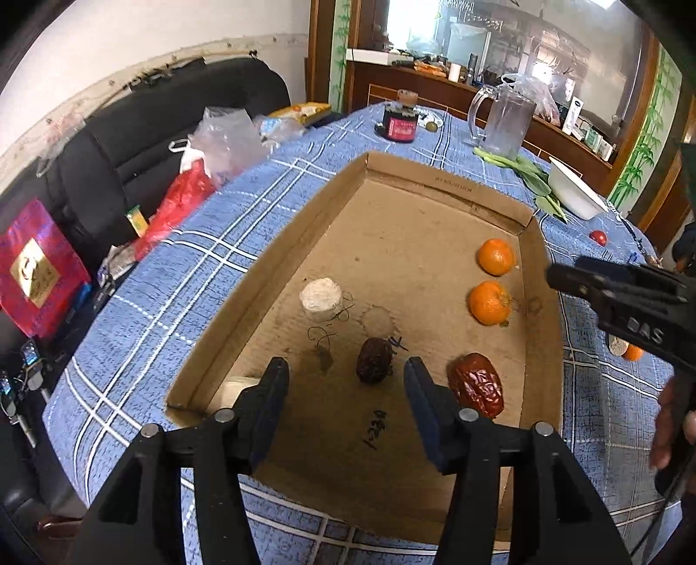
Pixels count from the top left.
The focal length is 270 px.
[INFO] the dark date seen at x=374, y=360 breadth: 2 centimeters.
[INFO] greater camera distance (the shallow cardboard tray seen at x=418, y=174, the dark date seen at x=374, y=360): The shallow cardboard tray.
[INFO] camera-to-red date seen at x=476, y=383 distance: 13 centimeters.
